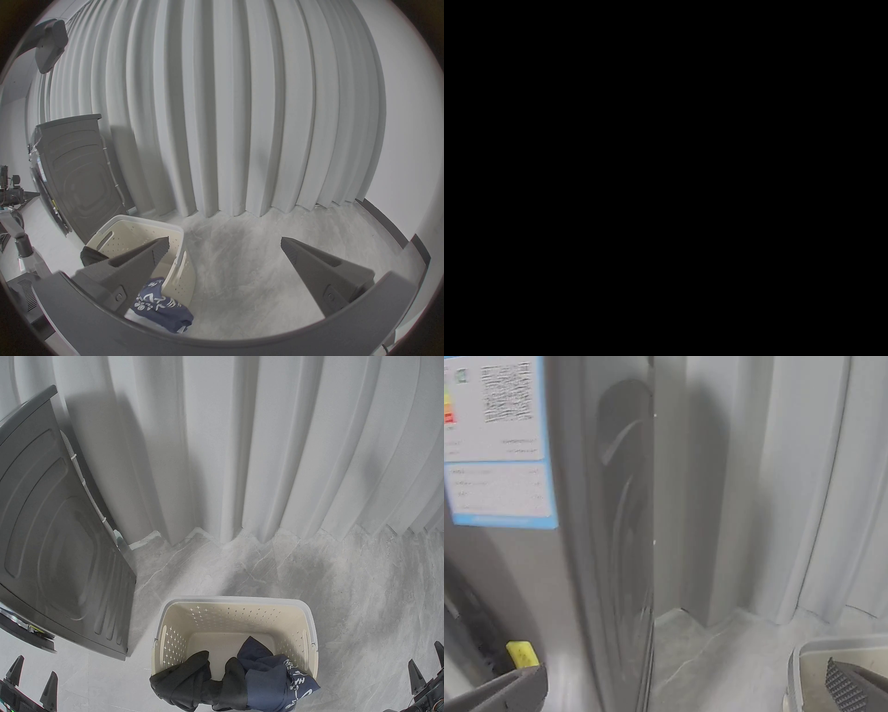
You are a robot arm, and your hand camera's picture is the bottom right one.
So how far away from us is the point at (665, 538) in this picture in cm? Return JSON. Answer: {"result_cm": 80.6}
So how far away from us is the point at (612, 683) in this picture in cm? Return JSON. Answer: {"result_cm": 24.9}
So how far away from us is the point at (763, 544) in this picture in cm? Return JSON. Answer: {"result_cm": 82.8}
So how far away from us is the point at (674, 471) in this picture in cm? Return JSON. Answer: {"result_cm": 74.0}
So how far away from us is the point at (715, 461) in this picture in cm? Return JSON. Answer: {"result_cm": 67.3}
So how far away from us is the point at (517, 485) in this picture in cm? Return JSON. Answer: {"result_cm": 14.4}
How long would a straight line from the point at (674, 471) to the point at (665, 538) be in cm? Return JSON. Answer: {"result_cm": 18.3}
